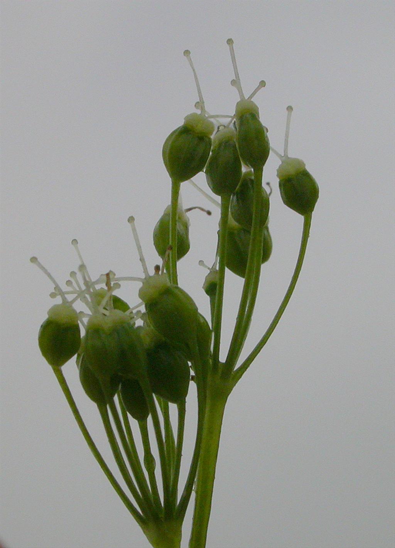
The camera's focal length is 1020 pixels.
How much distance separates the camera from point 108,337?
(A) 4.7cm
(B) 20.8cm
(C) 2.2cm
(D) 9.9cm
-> A
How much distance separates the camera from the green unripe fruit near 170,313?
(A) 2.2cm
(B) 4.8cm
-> B
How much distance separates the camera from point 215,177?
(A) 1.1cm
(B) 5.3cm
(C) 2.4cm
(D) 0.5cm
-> B
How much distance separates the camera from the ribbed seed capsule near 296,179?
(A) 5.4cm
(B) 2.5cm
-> A
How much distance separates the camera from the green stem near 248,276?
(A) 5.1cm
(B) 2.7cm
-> A
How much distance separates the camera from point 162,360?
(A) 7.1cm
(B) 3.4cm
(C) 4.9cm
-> C
